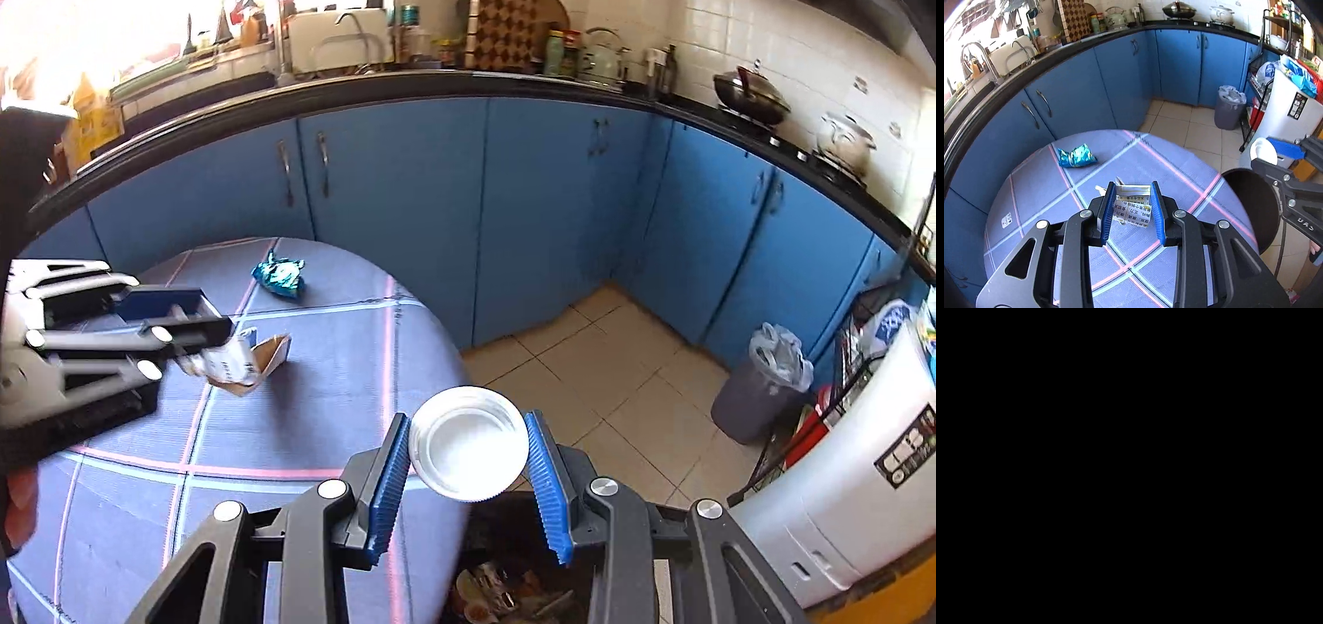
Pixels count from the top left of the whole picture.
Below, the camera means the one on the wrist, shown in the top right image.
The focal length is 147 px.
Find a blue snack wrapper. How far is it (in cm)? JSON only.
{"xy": [1075, 159], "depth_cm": 26.0}
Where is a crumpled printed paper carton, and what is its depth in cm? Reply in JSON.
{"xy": [1134, 209], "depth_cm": 12.2}
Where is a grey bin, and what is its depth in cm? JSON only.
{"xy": [1229, 110], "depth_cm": 91.0}
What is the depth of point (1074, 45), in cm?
43.3
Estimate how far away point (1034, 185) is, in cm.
26.0
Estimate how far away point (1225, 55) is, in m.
0.794
